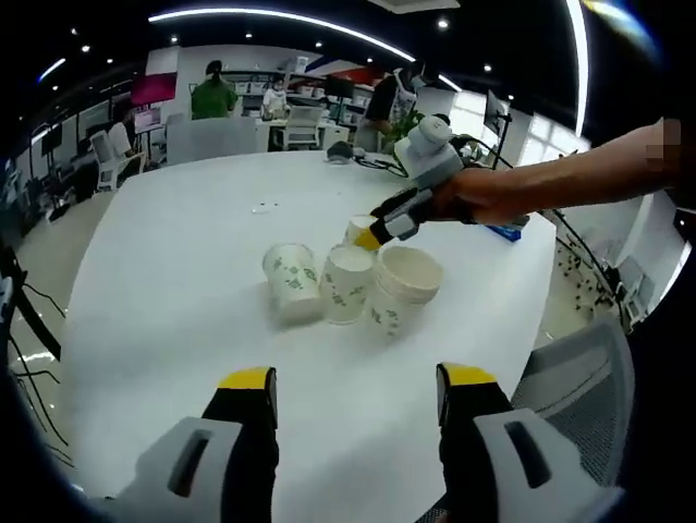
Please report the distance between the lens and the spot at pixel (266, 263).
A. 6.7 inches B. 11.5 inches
B.
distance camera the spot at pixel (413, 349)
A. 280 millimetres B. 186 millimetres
A.
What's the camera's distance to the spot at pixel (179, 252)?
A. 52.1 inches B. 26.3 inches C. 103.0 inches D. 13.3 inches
D.
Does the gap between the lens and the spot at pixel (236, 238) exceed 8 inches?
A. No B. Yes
B.
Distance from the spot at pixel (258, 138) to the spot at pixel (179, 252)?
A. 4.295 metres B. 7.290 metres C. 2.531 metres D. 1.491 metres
C.
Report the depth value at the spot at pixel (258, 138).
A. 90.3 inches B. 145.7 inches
A.
